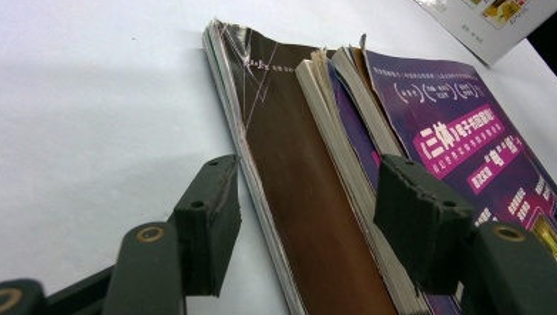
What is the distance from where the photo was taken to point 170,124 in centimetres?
12.6

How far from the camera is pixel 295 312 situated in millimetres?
107

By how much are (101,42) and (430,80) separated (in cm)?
19.2

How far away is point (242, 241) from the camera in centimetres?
11.6

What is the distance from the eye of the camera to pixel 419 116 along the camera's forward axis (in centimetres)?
17.4

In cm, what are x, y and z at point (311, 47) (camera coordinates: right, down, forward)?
(2.0, -6.5, 18.3)

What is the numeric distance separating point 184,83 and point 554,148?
375mm

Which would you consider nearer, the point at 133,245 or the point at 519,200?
the point at 133,245

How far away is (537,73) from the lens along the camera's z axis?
418mm

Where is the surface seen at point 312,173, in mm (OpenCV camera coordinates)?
(15, 7, 139)

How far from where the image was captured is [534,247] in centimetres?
5.9

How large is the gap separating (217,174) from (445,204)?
2.23 inches

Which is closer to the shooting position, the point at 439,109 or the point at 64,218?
the point at 64,218

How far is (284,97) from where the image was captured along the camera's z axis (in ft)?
0.501

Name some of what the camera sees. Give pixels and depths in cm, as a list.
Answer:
- purple cover (452,134): 18.5 cm

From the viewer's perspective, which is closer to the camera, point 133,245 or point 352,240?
point 133,245

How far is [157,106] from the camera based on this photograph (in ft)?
0.416

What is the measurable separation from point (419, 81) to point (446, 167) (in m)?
0.062
